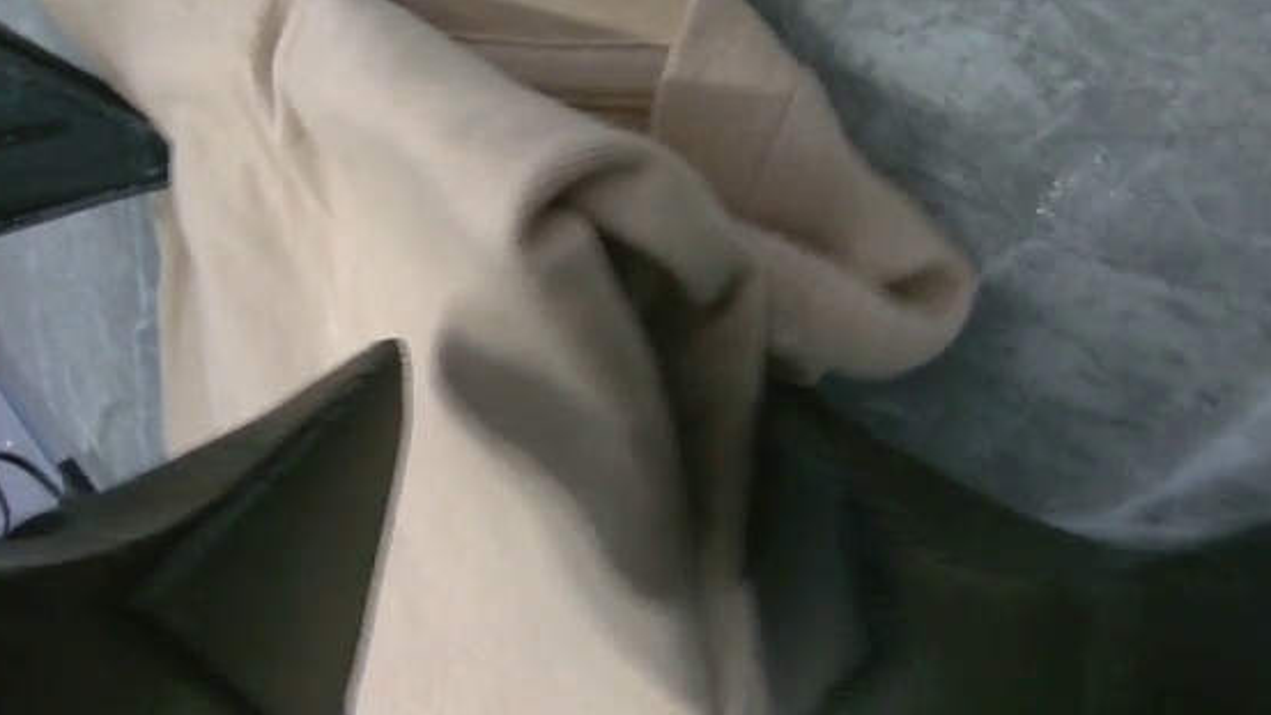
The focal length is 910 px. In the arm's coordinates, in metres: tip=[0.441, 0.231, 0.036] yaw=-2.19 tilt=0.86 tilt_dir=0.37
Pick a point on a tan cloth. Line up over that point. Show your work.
Tan cloth: at (532, 394)
Spot straight below the gripper: (563, 362)
Offset right in the picture: about 0.008 m (as if seen from straight overhead; perspective puts the point's pixel left of the landing spot)
Offset up in the picture: about 0.004 m
Picture right, in the arm's axes = (cos(yaw), sin(yaw)) = (cos(-2.19), sin(-2.19)) = (-0.580, -0.814)
Picture up, in the arm's axes = (-sin(yaw), cos(yaw)) = (0.814, -0.580)
Move = offset right * picture right + offset up * picture up = 0.008 * (-0.580, -0.814) + 0.004 * (0.814, -0.580) = (-0.001, -0.009) m
New position = tip + move = (0.441, 0.231) + (-0.001, -0.009) = (0.440, 0.222) m
Distance to move = sqrt((-0.001)^2 + (-0.009)^2) = 0.009 m
Lined up already (within 0.02 m)? 0.009 < 0.02, so yes
